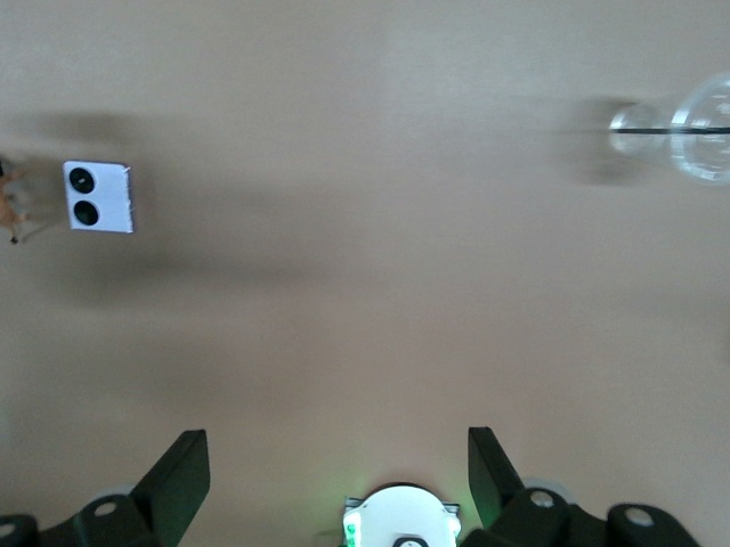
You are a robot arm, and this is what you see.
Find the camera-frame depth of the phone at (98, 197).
It's 537 millimetres away.

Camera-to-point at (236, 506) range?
It's about 711 millimetres away.

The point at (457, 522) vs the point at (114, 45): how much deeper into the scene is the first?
Estimated 215 millimetres.

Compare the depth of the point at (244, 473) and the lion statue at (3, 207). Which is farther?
The point at (244, 473) is deeper.

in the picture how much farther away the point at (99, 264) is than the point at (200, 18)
Looks like 90 millimetres.

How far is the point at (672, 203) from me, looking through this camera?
558 millimetres, roughly.

